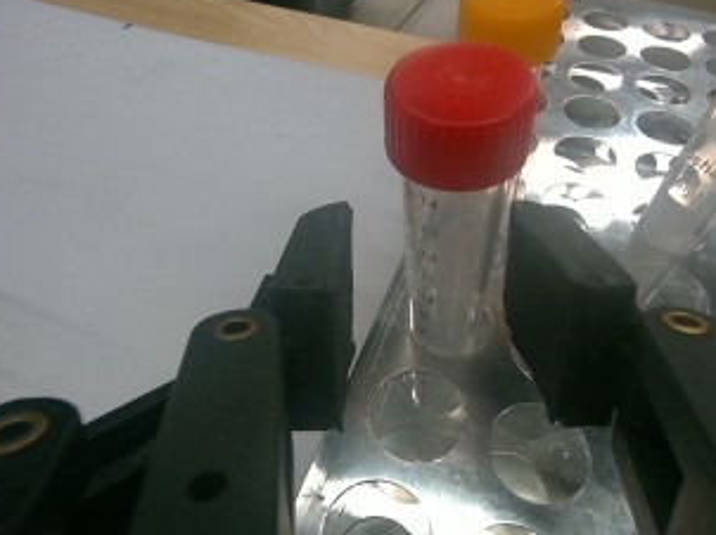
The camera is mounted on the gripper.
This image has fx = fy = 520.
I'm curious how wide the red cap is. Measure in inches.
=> 0.7 inches
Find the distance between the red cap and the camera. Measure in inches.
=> 2.4 inches
